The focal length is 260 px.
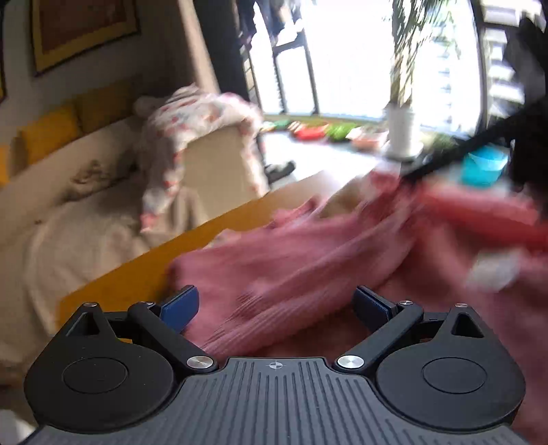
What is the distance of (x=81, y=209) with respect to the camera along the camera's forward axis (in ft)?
2.574

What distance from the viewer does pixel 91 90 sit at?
1.006 m

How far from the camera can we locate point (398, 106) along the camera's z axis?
1591 mm

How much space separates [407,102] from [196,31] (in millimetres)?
1505

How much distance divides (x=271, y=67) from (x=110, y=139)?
2.838 m

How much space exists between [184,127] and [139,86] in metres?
0.795

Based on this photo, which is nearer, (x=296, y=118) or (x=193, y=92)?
(x=193, y=92)

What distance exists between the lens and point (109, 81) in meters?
1.057

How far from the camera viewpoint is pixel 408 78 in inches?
57.60

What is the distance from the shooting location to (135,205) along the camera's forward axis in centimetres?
70.8

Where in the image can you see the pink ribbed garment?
(308, 267)

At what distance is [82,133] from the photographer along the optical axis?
1019 mm

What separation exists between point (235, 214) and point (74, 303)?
0.882ft

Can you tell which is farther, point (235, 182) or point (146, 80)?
point (146, 80)

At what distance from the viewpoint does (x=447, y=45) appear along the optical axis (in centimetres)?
120.7

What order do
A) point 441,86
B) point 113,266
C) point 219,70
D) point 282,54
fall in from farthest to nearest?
point 282,54 → point 441,86 → point 219,70 → point 113,266

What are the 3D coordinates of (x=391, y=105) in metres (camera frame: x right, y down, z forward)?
(0.884, -0.909, 1.628)

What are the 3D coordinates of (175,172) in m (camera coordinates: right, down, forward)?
(-0.280, -0.153, 0.678)
